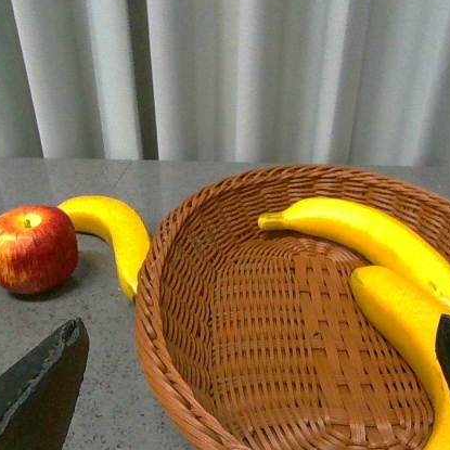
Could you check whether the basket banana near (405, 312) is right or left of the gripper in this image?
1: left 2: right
2

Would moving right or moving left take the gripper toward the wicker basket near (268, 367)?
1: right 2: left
1

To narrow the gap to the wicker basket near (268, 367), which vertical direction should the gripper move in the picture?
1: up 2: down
2

